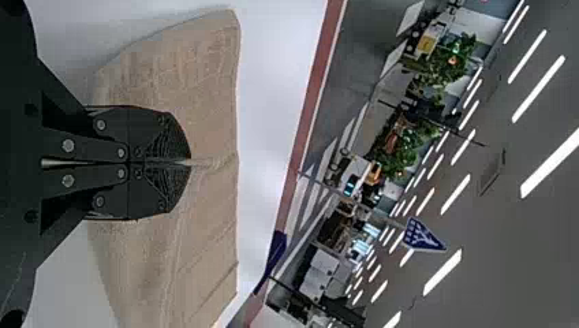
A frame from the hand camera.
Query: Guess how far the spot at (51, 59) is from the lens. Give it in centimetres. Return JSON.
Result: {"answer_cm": 19.4}
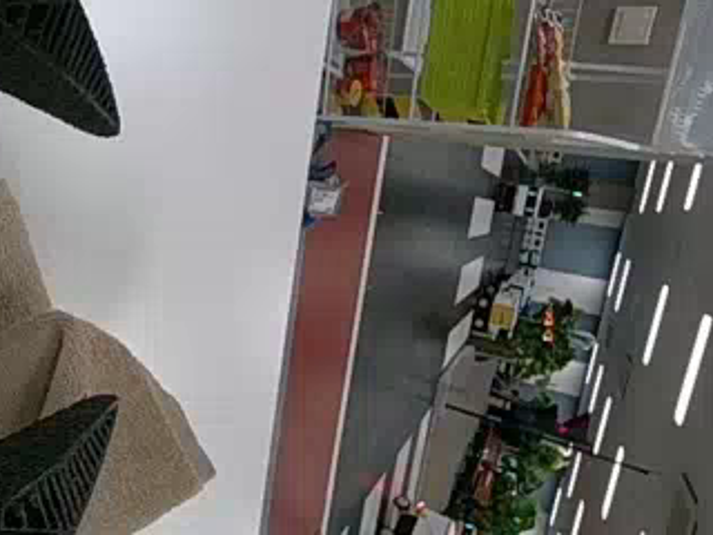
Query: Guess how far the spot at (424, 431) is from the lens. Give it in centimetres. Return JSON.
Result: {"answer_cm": 628.7}
